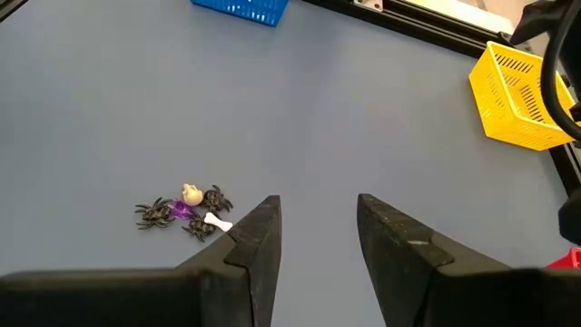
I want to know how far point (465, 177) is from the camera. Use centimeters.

Its depth is about 36.1 cm.

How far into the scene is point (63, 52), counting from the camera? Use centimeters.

The depth is 31.7 cm.

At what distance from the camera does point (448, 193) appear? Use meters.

Close to 0.340 m.

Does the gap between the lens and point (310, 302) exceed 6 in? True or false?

True

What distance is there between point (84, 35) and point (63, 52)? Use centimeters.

About 3.4 cm.

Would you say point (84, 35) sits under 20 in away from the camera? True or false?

True

